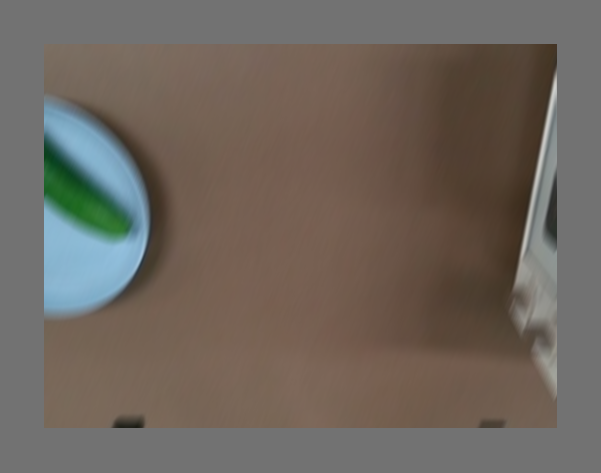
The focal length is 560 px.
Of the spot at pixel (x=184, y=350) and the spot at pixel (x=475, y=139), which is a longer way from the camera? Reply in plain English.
The spot at pixel (x=184, y=350).

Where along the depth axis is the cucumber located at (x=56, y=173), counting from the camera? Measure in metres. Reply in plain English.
0.563 metres or so.

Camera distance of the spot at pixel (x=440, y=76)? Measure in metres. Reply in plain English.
0.532 metres, roughly.

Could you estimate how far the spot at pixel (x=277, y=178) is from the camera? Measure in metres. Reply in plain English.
That's 0.580 metres.

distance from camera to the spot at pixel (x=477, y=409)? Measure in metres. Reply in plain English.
It's about 0.644 metres away.

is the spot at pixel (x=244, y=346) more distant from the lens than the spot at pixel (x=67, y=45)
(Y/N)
Y

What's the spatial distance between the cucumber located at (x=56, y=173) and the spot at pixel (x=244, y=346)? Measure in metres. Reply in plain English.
Around 0.265 metres.

